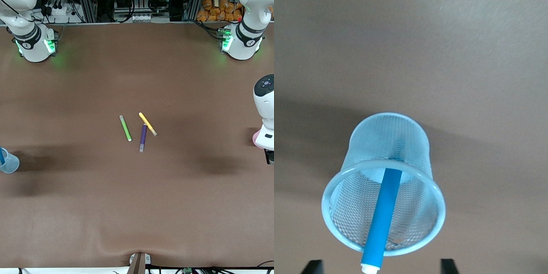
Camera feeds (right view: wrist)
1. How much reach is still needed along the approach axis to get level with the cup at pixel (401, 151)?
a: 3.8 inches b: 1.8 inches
b
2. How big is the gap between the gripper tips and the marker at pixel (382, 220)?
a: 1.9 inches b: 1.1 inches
a
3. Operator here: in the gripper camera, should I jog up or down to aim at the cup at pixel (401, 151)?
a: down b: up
b
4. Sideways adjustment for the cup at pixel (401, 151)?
0.5 inches right
